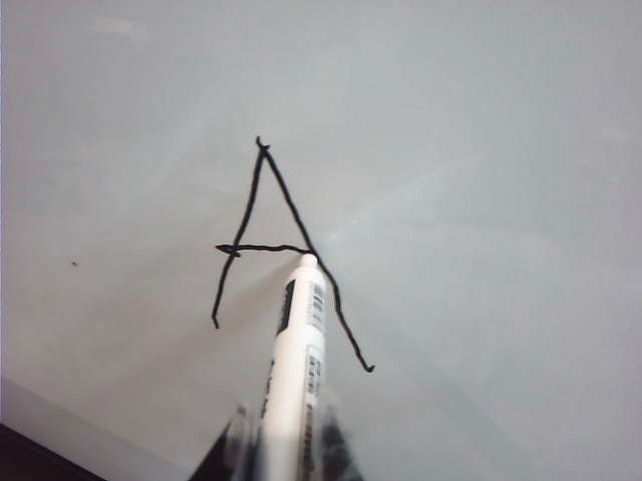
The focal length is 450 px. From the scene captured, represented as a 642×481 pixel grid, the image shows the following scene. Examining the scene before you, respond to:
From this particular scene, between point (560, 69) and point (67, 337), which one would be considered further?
point (67, 337)

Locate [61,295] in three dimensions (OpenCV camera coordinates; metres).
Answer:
(-0.160, 0.034, 0.277)

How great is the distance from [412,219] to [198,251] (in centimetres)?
10.6

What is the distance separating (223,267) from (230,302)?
0.02m

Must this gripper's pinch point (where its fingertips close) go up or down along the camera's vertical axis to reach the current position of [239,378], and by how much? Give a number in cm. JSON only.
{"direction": "down", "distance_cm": 3.8}

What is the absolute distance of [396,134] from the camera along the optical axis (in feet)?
0.52

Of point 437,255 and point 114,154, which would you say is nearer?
point 437,255

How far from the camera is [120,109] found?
19.9cm

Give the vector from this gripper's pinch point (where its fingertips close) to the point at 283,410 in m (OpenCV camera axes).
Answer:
(0.000, 0.000, 0.003)

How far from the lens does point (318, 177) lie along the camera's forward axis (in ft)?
0.58

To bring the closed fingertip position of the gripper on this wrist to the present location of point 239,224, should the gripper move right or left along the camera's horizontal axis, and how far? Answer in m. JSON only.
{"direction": "left", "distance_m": 0.030}

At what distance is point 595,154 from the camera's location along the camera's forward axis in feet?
0.45

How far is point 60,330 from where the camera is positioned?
11.61 inches

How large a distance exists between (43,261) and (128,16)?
0.16m

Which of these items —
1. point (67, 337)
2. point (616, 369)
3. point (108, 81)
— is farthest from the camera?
point (67, 337)

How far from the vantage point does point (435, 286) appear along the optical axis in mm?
175

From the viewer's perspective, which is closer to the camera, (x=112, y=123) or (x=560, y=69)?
(x=560, y=69)

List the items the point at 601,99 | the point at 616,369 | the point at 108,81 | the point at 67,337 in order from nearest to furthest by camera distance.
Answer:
the point at 601,99 → the point at 616,369 → the point at 108,81 → the point at 67,337

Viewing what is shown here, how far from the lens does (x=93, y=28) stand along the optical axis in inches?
7.38

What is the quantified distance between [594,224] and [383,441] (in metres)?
0.14

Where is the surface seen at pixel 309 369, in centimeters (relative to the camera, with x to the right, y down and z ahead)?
(-0.4, 3.2, 11.2)

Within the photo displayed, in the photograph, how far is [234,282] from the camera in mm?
217

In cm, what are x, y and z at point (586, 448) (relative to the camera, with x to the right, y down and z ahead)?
(10.1, 8.1, 17.8)

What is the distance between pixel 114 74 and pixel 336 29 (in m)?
0.10

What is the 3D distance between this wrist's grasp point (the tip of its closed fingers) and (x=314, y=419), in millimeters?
7

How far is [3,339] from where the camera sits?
1.086 ft

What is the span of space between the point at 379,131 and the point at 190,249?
0.11 m
